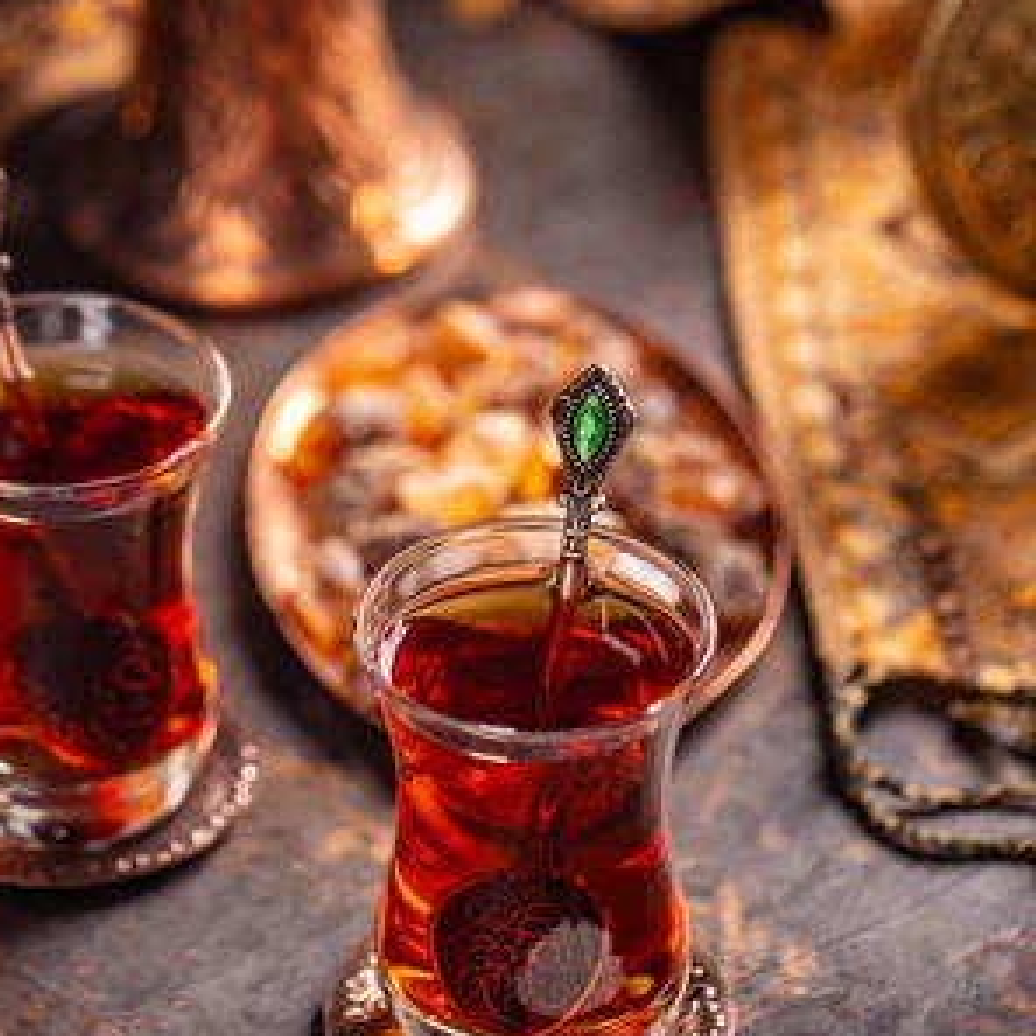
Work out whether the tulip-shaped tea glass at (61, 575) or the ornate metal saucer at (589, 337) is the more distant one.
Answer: The ornate metal saucer is further.
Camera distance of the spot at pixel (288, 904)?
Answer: 80.4cm from the camera.
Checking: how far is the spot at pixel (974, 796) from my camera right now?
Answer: I'd say 81.4cm.
